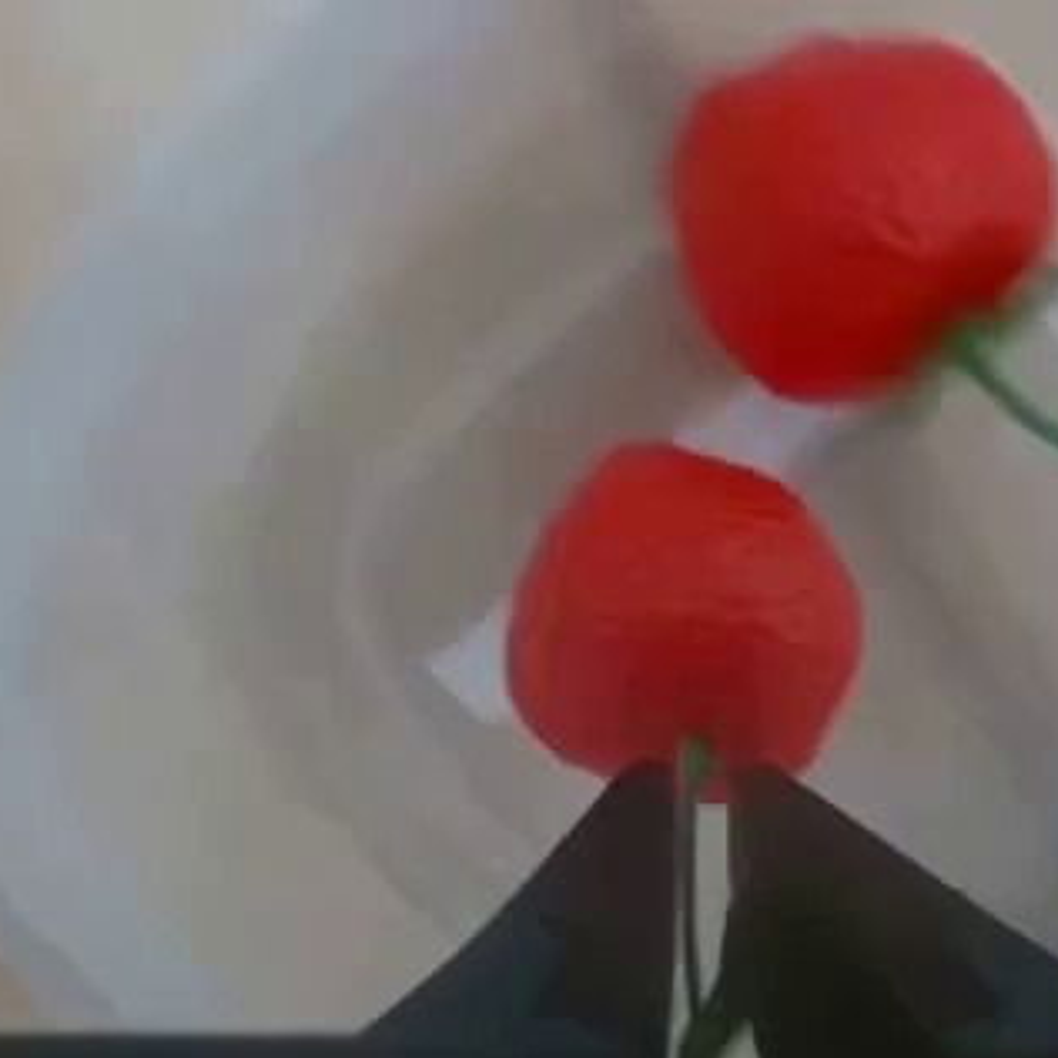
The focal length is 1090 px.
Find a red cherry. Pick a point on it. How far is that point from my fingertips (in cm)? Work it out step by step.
Where the fingertips would meet: at (715, 793), depth ~ 10.9 cm
Red cherry: at (681, 621), depth ~ 10.3 cm
Forward = object depth - fingertip depth = 10.3 - 10.9 = -0.6 cm
Right of the fingertips ~ -0.4 cm
Down from the fingertips ~ -1.7 cm
Straight-line distance = sqrt(forward**2 + right**2 + down**2) = sqrt((-0.6)**2 + (-0.4)**2 + (-1.7)**2) = 1.8 cm
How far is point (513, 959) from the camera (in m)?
0.065
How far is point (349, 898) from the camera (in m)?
0.157
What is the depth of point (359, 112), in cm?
13.0
